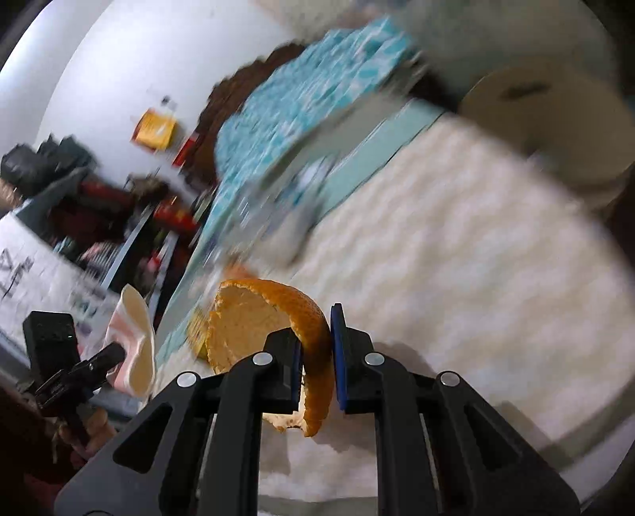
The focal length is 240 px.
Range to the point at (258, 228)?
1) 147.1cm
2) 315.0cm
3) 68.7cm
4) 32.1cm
4
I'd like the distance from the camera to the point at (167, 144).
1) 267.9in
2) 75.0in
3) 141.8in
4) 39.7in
2
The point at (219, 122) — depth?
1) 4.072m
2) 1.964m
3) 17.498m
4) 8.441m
2
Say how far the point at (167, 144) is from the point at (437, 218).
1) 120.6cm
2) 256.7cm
2
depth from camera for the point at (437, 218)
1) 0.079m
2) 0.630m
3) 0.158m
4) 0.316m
3
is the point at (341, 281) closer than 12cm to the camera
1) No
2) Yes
1
